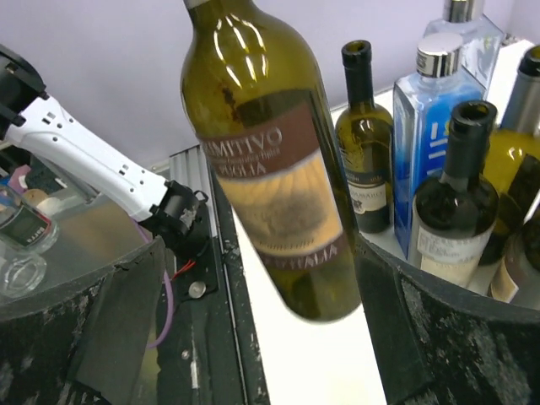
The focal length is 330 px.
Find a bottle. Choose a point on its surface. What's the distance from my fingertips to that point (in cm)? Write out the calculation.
Where the fingertips would meet: pixel (258, 248), depth ≈ 14.9 cm
Bottle: pixel (256, 105), depth ≈ 15.2 cm
Forward = object depth - fingertip depth = 15.2 - 14.9 = 0.3 cm
Right of the fingertips ≈ -0.1 cm
Down from the fingertips ≈ -6.5 cm
Total distance = √(forward² + right² + down²) = √(0.3² + (-0.1)² + (-6.5)²) = 6.5 cm
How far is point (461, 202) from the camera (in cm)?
28.6
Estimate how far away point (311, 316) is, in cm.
23.8
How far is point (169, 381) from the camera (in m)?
0.472
